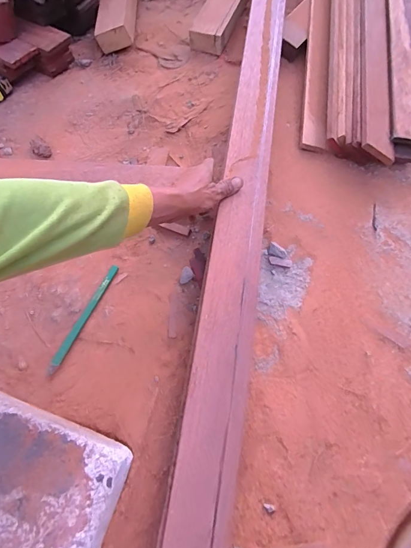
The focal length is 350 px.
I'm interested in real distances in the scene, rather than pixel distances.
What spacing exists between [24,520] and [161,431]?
6.49 inches

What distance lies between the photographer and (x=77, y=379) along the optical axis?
467 mm

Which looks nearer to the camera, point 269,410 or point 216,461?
point 216,461

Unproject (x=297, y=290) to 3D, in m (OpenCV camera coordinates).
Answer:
(0.131, 0.021, 0.525)

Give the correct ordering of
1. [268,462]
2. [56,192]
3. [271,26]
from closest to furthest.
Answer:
[56,192] → [268,462] → [271,26]

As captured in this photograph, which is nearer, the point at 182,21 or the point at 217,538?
the point at 217,538

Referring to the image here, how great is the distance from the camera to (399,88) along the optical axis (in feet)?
1.947

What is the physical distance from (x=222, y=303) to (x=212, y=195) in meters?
0.138

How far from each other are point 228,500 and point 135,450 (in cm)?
11.4

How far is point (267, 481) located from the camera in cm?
43.1

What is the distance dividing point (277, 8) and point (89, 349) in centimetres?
69.6

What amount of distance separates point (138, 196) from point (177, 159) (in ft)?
0.919

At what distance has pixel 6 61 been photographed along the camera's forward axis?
0.579m

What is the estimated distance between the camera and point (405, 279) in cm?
52.4

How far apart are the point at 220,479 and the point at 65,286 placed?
32.0 cm

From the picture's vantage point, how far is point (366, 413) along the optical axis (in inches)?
18.01

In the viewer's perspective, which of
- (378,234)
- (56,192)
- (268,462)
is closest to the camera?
(56,192)

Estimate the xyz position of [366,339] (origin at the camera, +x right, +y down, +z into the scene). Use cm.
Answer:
(21.1, 8.4, 49.0)

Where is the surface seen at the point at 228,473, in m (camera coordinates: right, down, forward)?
(0.022, 0.202, 0.387)

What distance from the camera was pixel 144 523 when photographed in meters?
0.413

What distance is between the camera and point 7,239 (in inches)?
10.02

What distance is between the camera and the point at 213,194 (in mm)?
449

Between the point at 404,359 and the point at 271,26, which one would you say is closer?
the point at 404,359
